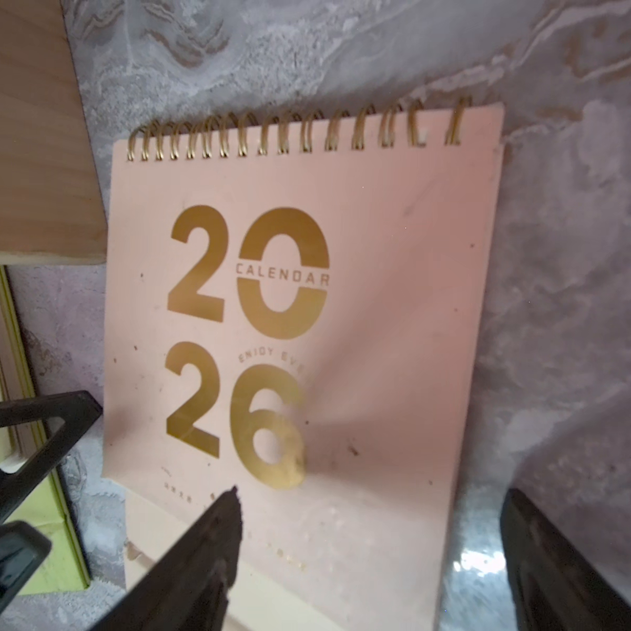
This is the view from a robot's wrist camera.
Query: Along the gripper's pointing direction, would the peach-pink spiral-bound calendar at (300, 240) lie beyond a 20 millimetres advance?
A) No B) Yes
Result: B)
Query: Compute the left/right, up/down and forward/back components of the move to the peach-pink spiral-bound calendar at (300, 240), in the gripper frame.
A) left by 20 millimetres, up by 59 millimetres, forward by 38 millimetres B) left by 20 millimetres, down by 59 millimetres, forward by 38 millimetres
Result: A)
